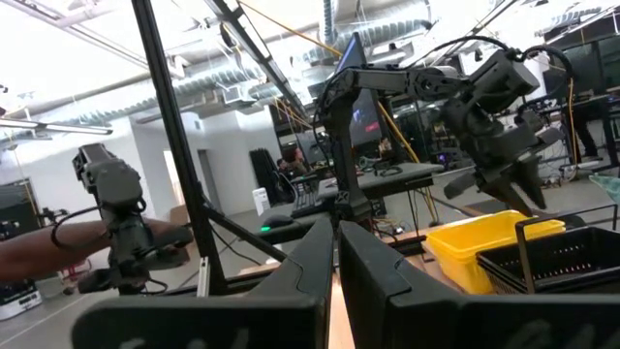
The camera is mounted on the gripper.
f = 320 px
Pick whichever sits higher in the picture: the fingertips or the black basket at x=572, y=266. the fingertips
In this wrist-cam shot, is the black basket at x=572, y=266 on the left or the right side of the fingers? right
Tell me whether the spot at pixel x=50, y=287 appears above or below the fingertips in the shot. below
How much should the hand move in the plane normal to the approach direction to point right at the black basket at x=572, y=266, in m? right 0.329 m; down 0.193 m
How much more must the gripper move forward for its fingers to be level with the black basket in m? approx. 0.239 m
